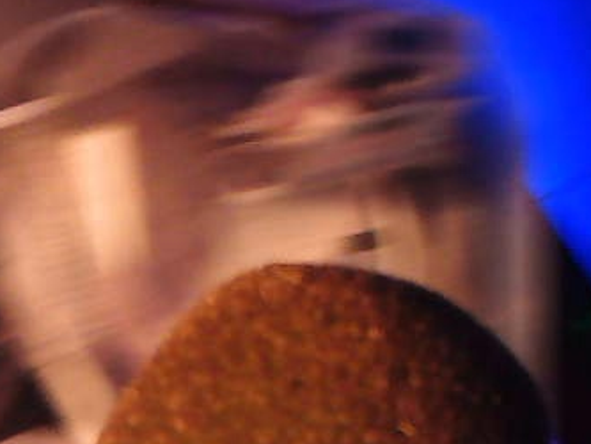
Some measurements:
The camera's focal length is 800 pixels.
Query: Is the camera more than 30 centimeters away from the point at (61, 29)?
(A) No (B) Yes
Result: (A)
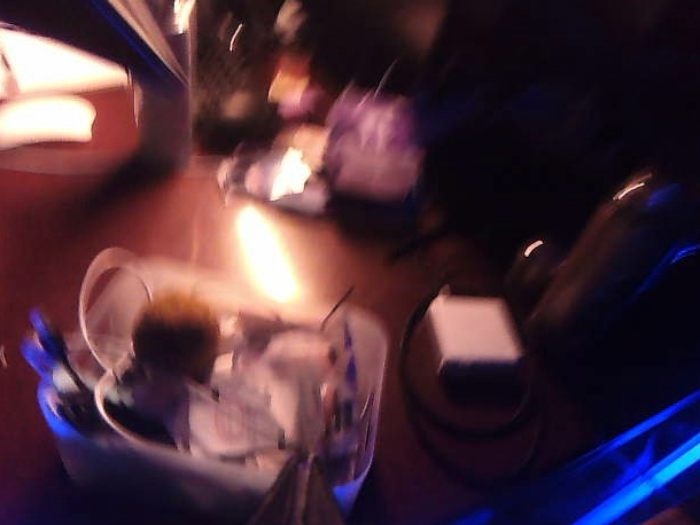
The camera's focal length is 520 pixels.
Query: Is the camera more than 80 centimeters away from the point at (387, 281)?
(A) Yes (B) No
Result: (B)
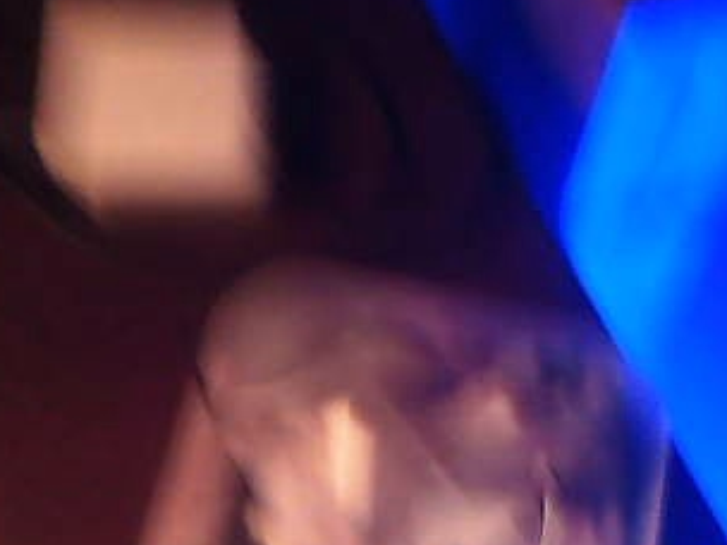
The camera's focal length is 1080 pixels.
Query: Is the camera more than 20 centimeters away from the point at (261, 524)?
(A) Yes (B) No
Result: (A)
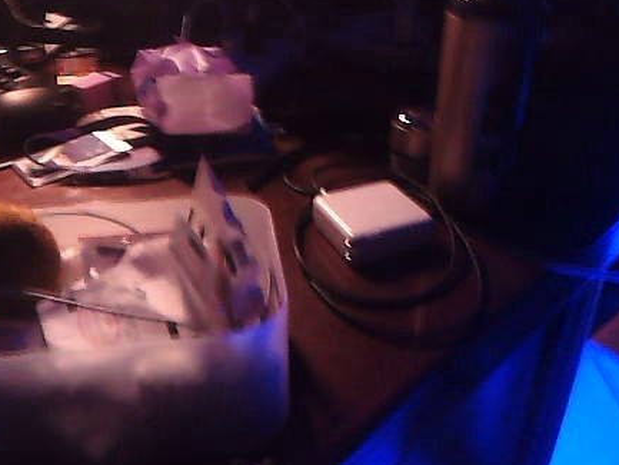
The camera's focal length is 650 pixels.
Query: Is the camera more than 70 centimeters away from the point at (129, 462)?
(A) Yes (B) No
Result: (B)
